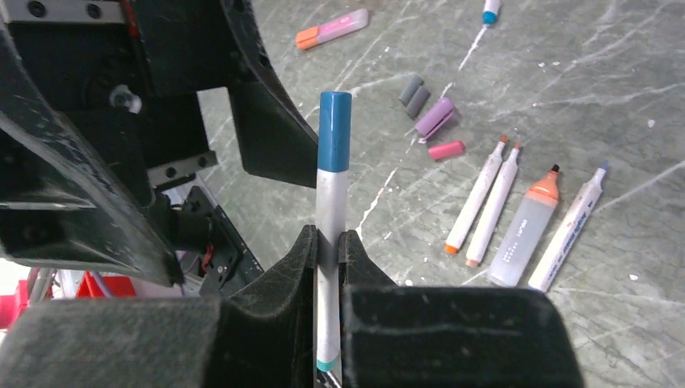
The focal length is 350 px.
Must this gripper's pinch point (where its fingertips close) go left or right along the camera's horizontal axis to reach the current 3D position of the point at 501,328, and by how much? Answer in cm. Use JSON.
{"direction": "right", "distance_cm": 2.0}

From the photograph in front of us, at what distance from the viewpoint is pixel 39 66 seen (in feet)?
0.444

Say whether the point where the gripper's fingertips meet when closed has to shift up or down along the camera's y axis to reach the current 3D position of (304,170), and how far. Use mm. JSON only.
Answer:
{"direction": "up", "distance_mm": 30}

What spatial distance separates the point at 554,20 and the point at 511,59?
0.043m

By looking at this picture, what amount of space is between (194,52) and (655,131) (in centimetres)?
30.2

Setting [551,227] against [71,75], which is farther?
[551,227]

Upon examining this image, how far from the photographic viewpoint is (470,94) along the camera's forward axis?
0.332 meters

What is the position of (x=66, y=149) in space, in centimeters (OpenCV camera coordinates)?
(-8.9, -1.4, 10.9)

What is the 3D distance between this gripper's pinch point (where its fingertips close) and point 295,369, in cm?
8.8

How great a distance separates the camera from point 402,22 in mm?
400

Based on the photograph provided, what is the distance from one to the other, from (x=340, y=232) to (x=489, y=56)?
0.273 metres

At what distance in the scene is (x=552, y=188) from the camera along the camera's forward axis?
0.265 meters

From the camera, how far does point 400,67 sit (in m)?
0.391

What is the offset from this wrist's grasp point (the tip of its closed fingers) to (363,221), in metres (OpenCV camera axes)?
(0.021, 0.013, 0.236)

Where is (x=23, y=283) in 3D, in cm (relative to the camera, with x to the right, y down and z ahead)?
(-112.1, 31.4, 119.7)

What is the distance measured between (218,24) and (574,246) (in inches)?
11.07

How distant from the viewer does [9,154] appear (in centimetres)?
12.5

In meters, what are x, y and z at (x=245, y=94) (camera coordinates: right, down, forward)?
(-0.056, -0.053, 0.190)

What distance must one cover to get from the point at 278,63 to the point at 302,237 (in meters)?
0.475

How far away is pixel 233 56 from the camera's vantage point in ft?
0.614

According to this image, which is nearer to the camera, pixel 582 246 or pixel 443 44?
pixel 582 246

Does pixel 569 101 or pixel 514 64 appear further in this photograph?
pixel 514 64

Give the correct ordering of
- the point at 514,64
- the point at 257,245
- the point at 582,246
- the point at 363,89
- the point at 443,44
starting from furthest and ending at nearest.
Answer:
the point at 257,245, the point at 363,89, the point at 443,44, the point at 514,64, the point at 582,246

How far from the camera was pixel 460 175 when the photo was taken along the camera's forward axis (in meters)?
0.325

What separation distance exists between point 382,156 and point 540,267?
0.189 meters

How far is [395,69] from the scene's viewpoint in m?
0.395

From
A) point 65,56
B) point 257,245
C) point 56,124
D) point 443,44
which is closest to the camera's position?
point 56,124
